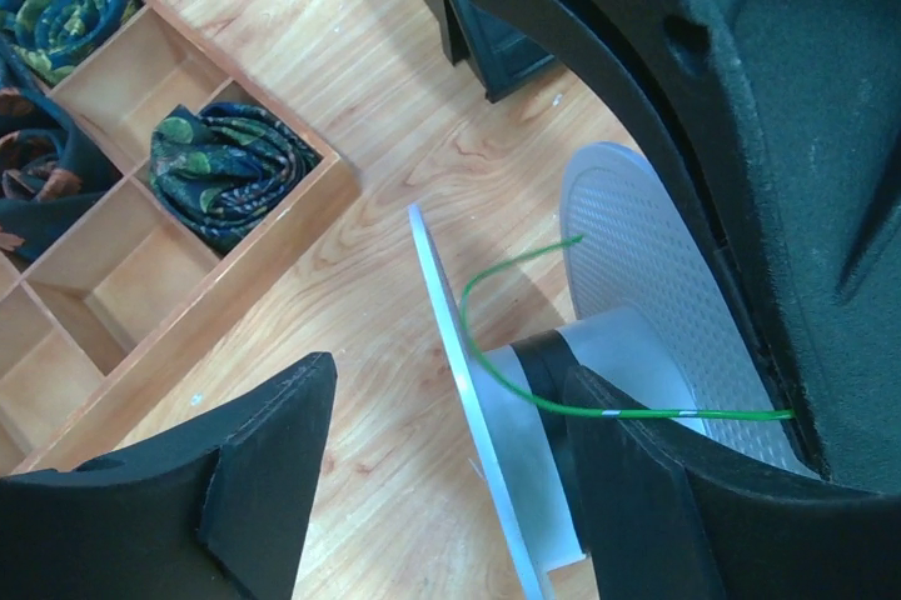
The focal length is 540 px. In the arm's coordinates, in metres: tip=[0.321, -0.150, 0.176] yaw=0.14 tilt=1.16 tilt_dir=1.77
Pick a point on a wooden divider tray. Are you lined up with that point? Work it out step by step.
Wooden divider tray: at (53, 356)
Spot straight below the gripper: (489, 420)
Offset right in the picture ~ -0.273 m
Offset up in the picture ~ 0.033 m
Picture right, in the arm's axes = (cos(yaw), sin(yaw)) = (cos(0.14), sin(0.14)) = (0.990, 0.140)
Picture up, in the arm's axes = (-sin(yaw), cos(yaw)) = (-0.140, 0.990)
Move = offset right * picture right + offset up * picture up = -0.273 * (0.990, 0.140) + 0.033 * (-0.140, 0.990) = (-0.275, -0.006) m
Target = tip + move = (0.321, -0.150) + (-0.275, -0.006) = (0.046, -0.156) m
Length of the move = sqrt((-0.275)**2 + (-0.006)**2) = 0.275 m
Lined up (within 0.02 m)? 0.275 >= 0.02, so no
